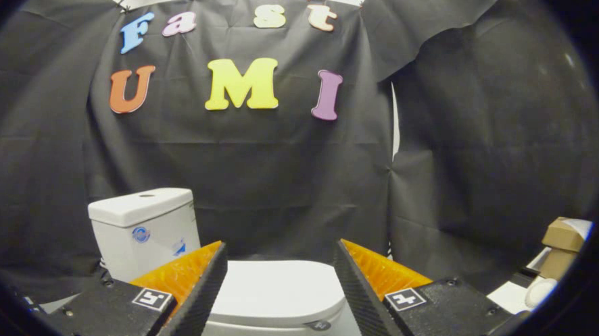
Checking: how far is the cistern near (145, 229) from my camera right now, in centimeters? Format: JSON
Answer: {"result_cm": 38.3}
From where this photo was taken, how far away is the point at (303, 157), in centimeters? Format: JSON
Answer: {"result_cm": 118.1}
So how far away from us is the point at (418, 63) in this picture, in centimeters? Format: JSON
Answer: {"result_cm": 71.1}
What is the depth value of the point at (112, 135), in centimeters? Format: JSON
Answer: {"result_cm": 90.6}
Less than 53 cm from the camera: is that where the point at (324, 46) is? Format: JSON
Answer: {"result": false}
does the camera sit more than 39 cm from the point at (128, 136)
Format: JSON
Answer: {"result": true}
